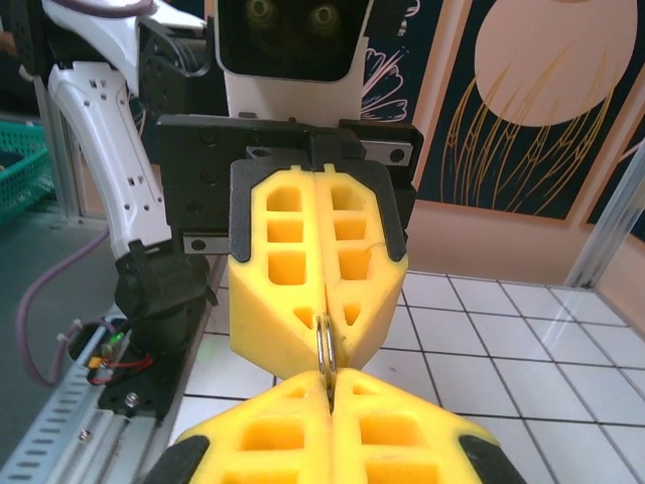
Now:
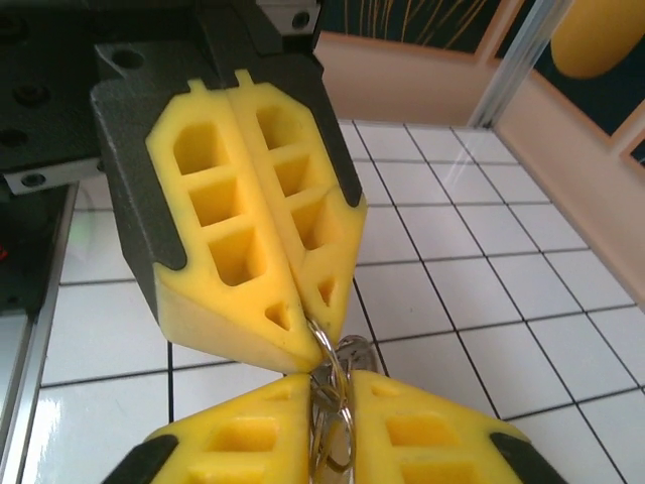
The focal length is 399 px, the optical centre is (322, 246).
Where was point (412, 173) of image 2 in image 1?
[508, 327]
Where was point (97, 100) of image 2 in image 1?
moved
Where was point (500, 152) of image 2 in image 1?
[604, 313]
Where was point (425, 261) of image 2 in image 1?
[526, 419]
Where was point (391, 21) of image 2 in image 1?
[482, 191]
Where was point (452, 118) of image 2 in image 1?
[547, 278]
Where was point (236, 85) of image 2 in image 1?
moved
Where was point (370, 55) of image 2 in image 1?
[463, 219]
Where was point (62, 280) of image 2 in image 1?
[186, 391]
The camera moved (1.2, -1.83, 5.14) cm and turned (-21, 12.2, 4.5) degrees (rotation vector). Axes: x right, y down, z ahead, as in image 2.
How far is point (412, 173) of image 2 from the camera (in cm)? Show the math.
In image 1: (508, 327)
Lens distortion: small
With the camera's turn undone = (508, 327) rotated by (21, -12.2, -4.5) degrees = (412, 168)
Parallax in y = 168 - 173 = -5 px, too small to triangulate
Depth by eye ≈ 62.6 cm
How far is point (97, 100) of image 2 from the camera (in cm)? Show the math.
In image 1: it moved, so can't triangulate
Depth by eye ≈ 7.4 cm
